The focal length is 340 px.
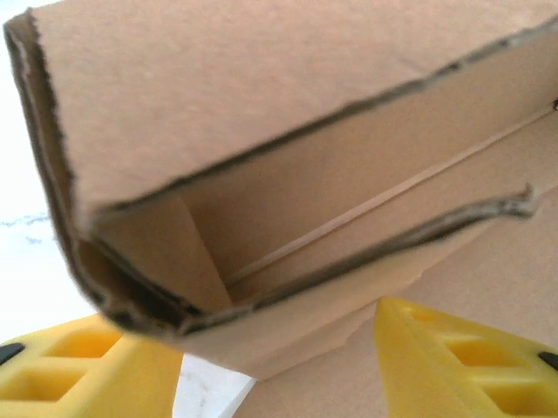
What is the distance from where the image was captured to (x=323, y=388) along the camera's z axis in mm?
172

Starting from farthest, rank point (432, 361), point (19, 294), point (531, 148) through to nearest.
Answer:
point (531, 148), point (19, 294), point (432, 361)

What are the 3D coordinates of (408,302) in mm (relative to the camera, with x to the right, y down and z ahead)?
(34, 24, 87)

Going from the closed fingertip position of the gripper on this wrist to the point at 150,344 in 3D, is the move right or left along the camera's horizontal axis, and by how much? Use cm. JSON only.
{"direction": "left", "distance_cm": 2.8}

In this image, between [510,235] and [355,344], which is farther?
[510,235]

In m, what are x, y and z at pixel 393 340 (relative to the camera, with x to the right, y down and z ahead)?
(0.027, 0.031, 0.080)

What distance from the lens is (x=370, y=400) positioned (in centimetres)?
16.9

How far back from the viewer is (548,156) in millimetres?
226

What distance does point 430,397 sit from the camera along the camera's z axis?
2.44 inches

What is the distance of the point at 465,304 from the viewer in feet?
0.617

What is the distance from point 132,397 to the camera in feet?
0.210

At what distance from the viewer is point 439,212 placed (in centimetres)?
21.1

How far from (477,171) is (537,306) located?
8.7cm

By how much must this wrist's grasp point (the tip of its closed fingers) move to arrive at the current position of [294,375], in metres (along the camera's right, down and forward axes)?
(0.008, 0.057, 0.080)

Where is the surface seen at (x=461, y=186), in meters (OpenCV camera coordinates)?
(0.118, -0.013, 0.218)

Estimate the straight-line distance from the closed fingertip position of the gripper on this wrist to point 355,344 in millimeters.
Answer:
104

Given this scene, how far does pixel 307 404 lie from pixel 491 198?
160 millimetres

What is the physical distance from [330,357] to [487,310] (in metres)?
0.091

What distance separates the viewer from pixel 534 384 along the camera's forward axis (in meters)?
0.057

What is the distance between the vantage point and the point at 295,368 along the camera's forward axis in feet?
0.579

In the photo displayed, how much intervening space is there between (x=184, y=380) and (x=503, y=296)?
7.08 inches

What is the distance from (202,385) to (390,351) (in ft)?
0.414

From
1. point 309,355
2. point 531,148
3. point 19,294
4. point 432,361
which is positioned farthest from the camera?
point 531,148

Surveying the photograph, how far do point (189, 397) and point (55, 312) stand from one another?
93mm

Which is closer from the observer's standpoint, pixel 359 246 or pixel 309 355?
pixel 309 355

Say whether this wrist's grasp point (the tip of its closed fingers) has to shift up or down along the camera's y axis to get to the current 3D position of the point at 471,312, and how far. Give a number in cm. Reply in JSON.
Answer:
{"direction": "down", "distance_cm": 2.8}
